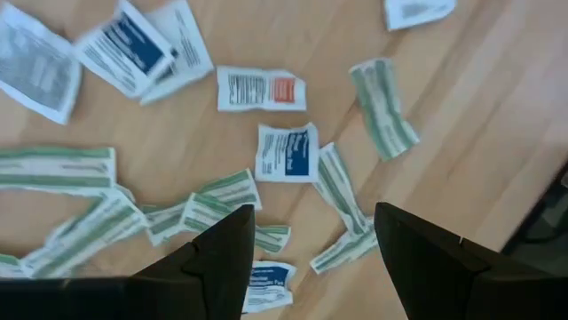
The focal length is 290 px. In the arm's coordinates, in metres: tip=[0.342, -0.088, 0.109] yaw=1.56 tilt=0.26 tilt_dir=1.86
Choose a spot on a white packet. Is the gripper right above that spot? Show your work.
White packet: pixel (287, 152)
Going straight down, the gripper lands at: (263, 149)
Offset right in the image ≈ 0.018 m
Offset up in the image ≈ -0.003 m
Image right, in the arm's axes = (cos(yaw), sin(yaw)) = (cos(1.56), sin(1.56)) = (0.011, 1.000)
Image up, in the arm's axes = (-sin(yaw), cos(yaw)) = (-1.000, 0.011)
Move = offset right × image right + offset up × image up = 0.018 × (0.011, 1.000) + (-0.003) × (-1.000, 0.011) = (0.003, 0.018) m
Target = tip + move = (0.342, -0.088) + (0.003, 0.018) = (0.345, -0.070) m
Distance to move = √(0.003² + 0.018²) = 0.018 m
Lined up (within 0.02 m)? 0.018 < 0.02, so yes
